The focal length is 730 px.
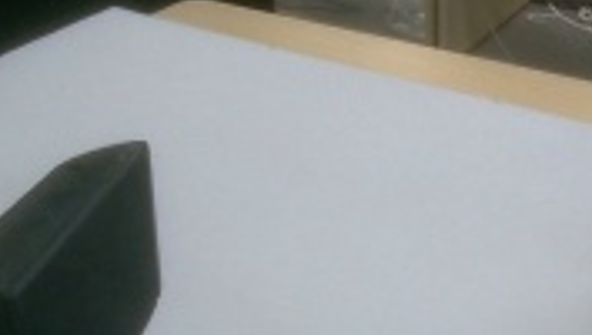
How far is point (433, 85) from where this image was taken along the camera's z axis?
1.819 feet

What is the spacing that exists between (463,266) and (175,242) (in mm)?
152

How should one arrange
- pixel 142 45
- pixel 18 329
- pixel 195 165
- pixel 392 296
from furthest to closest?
pixel 142 45
pixel 195 165
pixel 392 296
pixel 18 329

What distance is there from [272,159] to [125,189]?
1.206 ft

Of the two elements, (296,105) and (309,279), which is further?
(296,105)

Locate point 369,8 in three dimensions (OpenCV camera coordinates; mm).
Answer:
(244, -519, 2338)

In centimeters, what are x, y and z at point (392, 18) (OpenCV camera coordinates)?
(30.9, -47.0, 225.8)

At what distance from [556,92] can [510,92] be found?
0.112ft

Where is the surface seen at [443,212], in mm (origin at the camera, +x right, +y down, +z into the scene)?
(81, 24, 393)

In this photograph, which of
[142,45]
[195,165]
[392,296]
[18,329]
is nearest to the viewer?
[18,329]

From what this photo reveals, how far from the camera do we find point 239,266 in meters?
0.375

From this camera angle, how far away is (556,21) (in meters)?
2.126

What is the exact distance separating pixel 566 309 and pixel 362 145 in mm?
173

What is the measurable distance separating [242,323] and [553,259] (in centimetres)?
15.4

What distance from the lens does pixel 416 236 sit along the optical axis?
38.0 centimetres

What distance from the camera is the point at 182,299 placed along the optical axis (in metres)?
0.360

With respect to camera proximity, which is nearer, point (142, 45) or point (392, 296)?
point (392, 296)

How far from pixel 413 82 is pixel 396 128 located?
0.064 meters

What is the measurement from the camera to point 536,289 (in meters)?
0.338

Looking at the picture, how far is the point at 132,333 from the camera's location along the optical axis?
0.292ft

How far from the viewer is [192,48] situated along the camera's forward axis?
24.00 inches

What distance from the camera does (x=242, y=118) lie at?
501 millimetres

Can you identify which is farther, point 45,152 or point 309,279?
point 45,152
